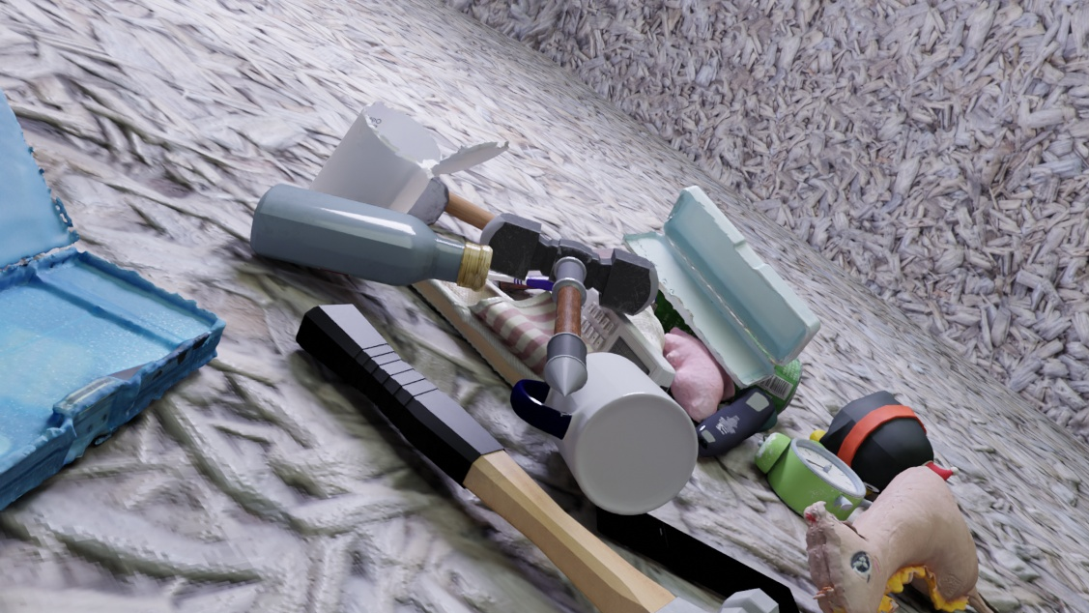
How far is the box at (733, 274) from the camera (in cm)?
86.6
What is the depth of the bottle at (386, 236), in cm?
64.2
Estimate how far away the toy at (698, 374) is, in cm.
85.0
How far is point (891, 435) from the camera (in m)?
0.85
